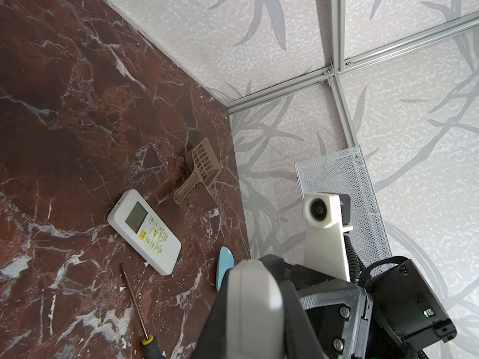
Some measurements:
The white remote control at (x=136, y=221) — how wide is it in reality? Roughly is fine. Tell me briefly.
Around 54 mm across.

How much distance separates the camera from the white remote control at (x=136, y=221)? Roughly is fine. Tell me briefly.
336 mm.

